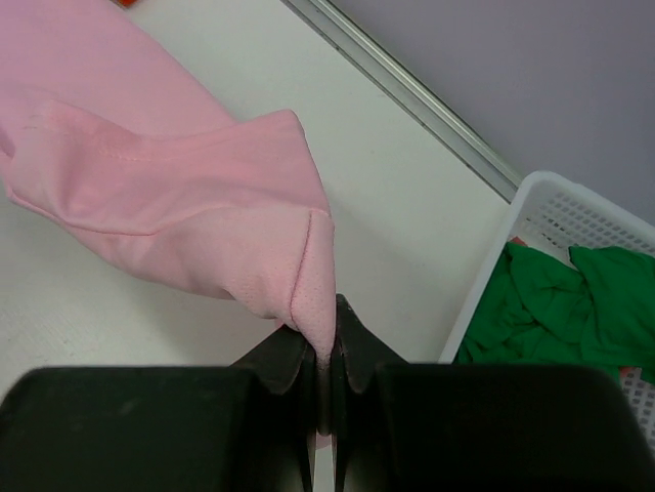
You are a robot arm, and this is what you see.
Q: Give the 3D distance separating the white slatted basket at [558, 220] and the spot at pixel [593, 226].
A: 1.6 in
Q: From this vantage point, how far off is the white slatted basket at [558, 220]?
A: 21.3 in
Q: I need to know which of the spot at pixel [387, 50] and the spot at pixel [618, 116] is farther from the camera.
A: the spot at pixel [387, 50]
Q: what depth is the spot at pixel [484, 30] at
A: 19.8 in
